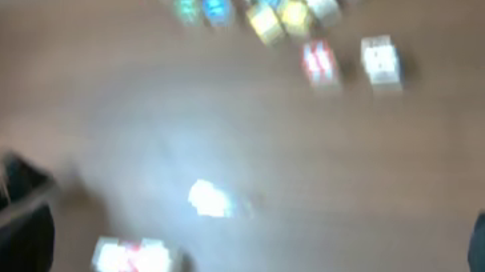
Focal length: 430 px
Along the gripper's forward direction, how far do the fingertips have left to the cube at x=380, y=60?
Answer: About 0.339 metres
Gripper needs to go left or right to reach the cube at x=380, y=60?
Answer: Right
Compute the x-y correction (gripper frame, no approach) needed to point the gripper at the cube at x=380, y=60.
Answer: 0.119 metres to the right and 0.101 metres down
